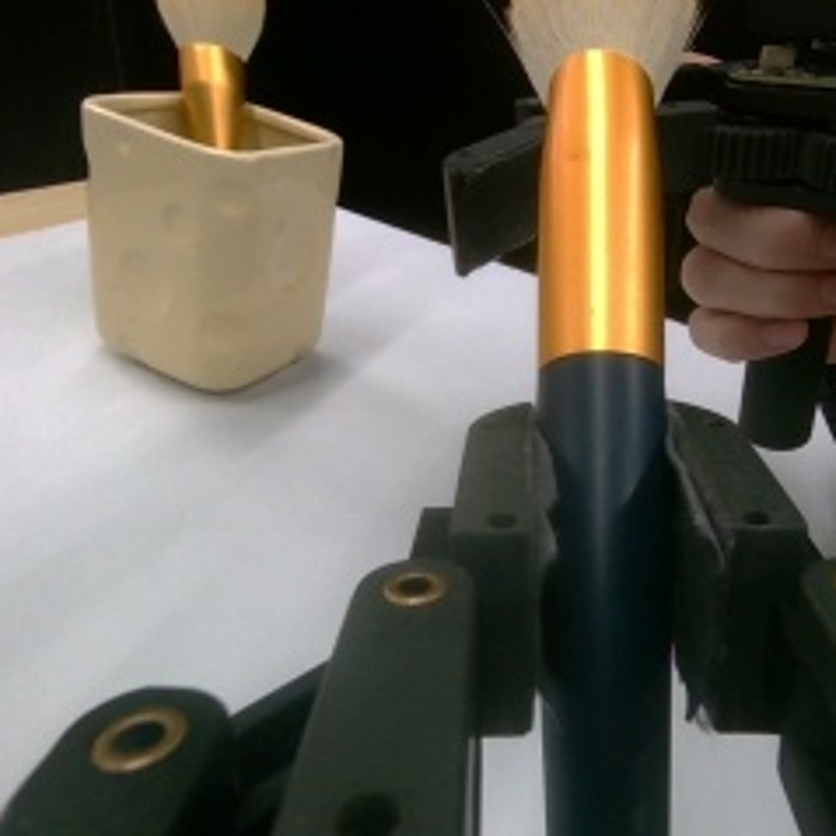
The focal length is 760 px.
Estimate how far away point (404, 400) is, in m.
0.368
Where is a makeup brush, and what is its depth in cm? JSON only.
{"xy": [218, 85], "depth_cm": 32.7}
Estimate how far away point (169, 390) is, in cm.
32.7
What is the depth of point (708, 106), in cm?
18.3
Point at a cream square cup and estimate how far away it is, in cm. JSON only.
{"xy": [208, 218], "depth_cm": 28.6}
